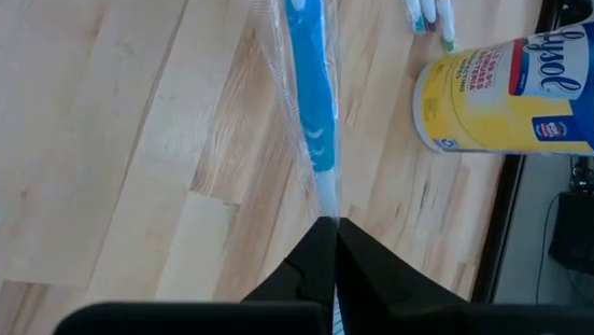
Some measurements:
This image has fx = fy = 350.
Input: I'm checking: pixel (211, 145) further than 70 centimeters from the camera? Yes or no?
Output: No
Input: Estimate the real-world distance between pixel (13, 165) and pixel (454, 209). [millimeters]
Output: 430 millimeters
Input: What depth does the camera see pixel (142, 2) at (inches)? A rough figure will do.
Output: 9 inches
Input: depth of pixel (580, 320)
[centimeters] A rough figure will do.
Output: 3 centimeters
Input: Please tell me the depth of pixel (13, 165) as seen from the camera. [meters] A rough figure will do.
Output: 0.20 meters
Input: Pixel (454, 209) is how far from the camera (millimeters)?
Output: 431 millimeters
